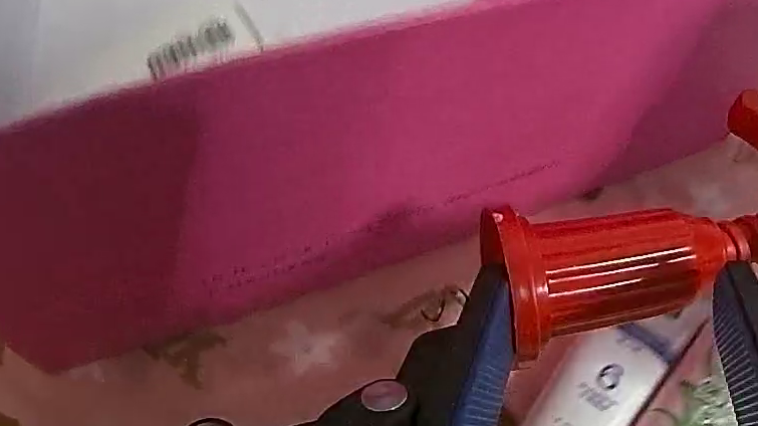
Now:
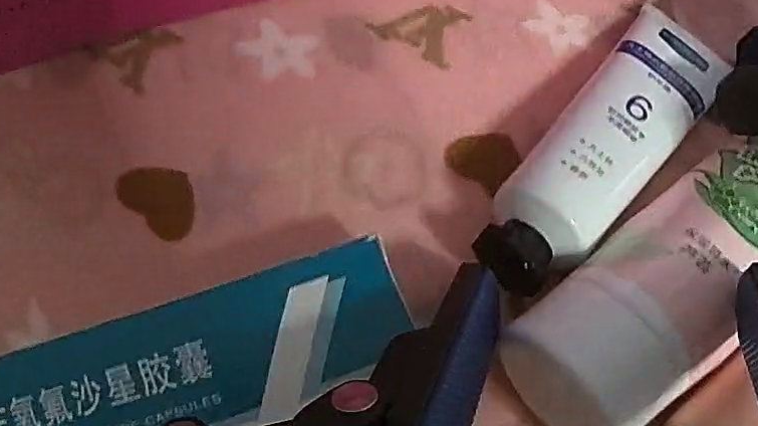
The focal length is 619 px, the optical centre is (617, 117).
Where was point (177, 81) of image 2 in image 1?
[226, 378]
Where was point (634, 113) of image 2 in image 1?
[604, 383]
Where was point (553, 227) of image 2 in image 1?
out of view
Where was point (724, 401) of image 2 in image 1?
out of view
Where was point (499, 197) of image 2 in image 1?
out of view
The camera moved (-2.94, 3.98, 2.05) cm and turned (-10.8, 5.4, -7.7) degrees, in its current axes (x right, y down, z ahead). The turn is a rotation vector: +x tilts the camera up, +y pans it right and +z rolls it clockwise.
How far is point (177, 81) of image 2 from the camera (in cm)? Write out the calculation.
Match in image 1: (226, 378)
Lens distortion: too large to triangulate
Estimated depth ≈ 11.7 cm
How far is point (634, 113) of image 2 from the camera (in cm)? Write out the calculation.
Match in image 1: (604, 383)
Lens distortion: too large to triangulate
Estimated depth ≈ 14.7 cm
